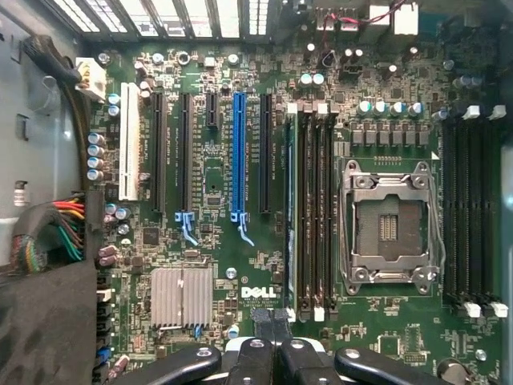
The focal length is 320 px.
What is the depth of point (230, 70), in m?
0.247
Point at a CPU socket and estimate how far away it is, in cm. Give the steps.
Position in the image: (387, 220)
Edges: (388, 174), (389, 283)
Span in pixels = sqrt((389 - 388)^2 + (283 - 174)^2) = 109 px
Physical span ≈ 8.4 cm
Distance from the camera = focal length * physical span / span in pixels = 320 * 8.4 / 109 = 24.7 cm
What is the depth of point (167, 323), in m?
0.231
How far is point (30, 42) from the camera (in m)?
0.180
